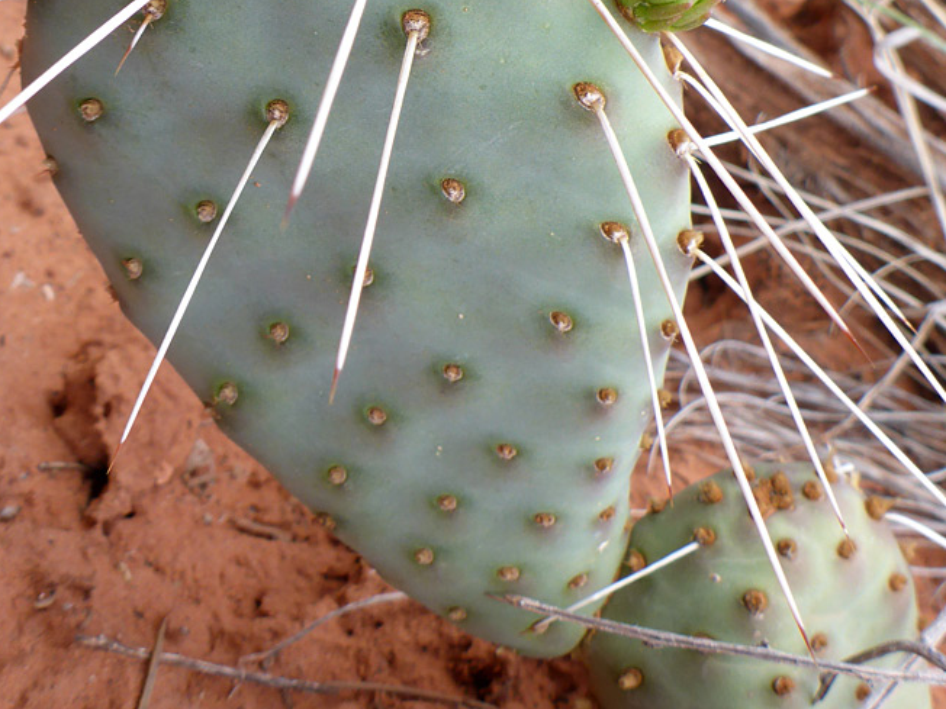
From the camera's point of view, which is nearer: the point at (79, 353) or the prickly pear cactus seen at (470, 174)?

the prickly pear cactus seen at (470, 174)

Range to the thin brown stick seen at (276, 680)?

approx. 11 in

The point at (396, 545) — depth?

approx. 10 in

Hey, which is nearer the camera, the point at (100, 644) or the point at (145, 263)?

the point at (145, 263)

